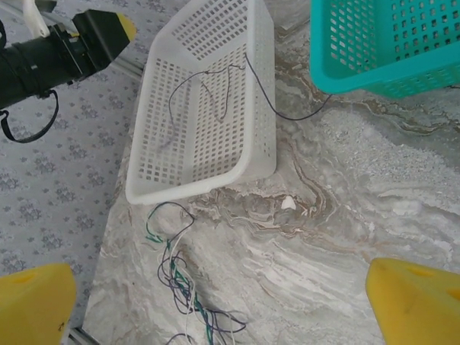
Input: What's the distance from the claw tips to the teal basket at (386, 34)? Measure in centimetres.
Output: Approximately 36.8 centimetres
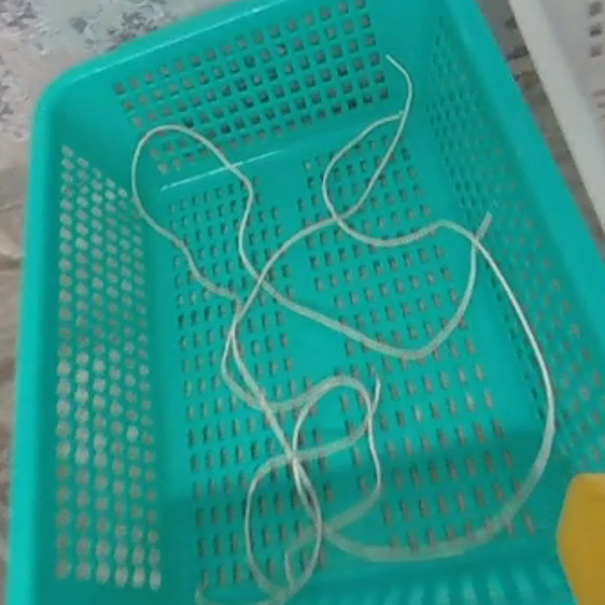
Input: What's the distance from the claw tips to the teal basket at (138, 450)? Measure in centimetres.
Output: Approximately 30.4 centimetres
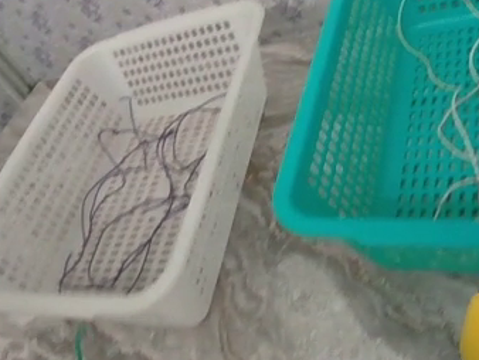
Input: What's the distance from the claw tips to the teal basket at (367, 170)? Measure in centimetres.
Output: Approximately 38.0 centimetres
